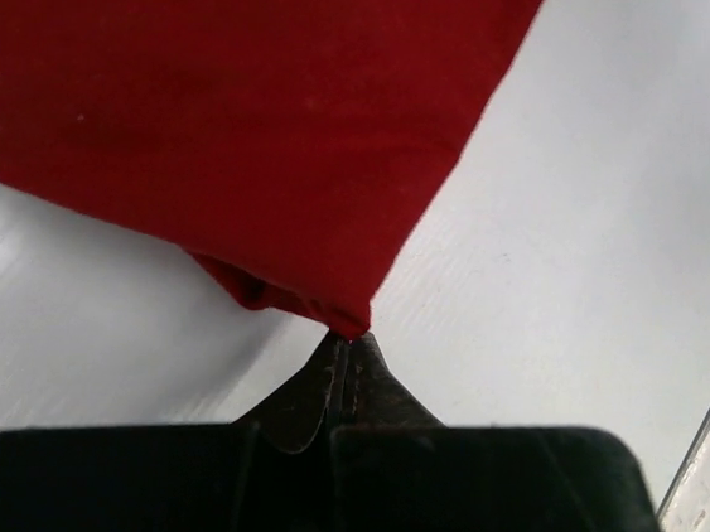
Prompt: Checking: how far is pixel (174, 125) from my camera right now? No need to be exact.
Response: Approximately 13 cm

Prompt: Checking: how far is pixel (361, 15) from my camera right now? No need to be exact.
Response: Approximately 15 cm

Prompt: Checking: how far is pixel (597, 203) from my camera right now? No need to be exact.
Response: Approximately 25 cm

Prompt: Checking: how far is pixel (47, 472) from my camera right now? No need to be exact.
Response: Approximately 3 cm

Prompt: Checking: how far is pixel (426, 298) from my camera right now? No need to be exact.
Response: Approximately 20 cm

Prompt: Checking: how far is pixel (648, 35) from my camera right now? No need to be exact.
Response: Approximately 25 cm

